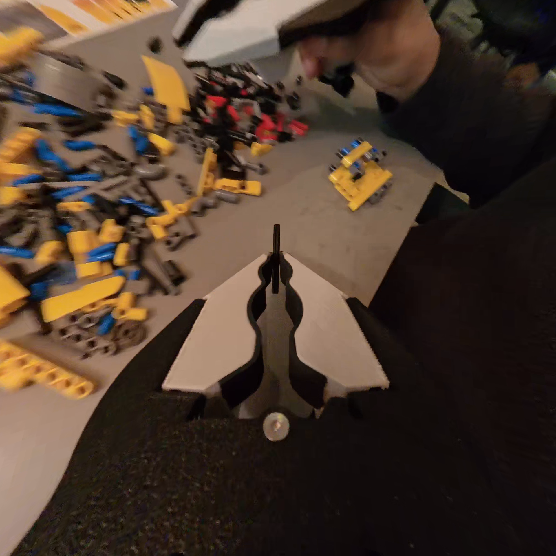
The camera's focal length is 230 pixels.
**Question:** Depth reading at point (x=452, y=13)? Use a full sentence.
**Answer:** From the lens, point (x=452, y=13) is about 2.350 meters away.

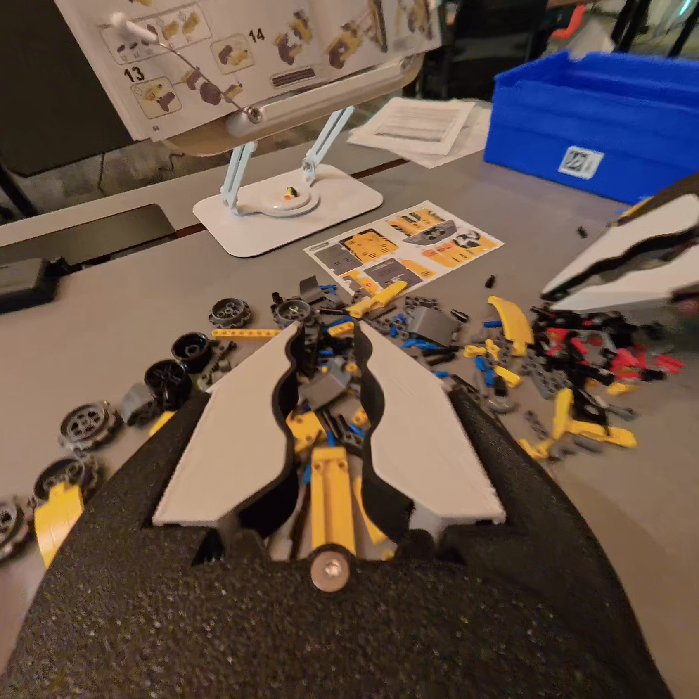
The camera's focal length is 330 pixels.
**Question:** Depth reading at point (x=692, y=79)? Use a full sentence.
**Answer:** From the lens, point (x=692, y=79) is about 0.487 meters away.

